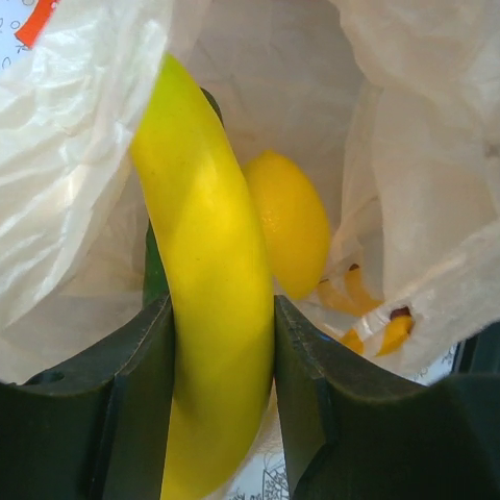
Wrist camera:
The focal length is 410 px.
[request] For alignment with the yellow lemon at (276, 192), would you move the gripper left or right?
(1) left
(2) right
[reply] 2
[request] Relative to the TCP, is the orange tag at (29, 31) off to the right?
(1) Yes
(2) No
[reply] 2
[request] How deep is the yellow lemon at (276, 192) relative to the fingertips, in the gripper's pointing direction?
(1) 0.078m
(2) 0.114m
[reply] 1
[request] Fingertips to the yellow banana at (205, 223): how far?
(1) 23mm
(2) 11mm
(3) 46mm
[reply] 3
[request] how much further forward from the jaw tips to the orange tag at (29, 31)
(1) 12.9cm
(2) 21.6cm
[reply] 2
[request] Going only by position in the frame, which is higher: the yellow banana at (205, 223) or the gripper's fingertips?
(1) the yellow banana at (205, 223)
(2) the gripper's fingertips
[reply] 1
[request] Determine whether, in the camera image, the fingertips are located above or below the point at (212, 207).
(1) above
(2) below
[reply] 2
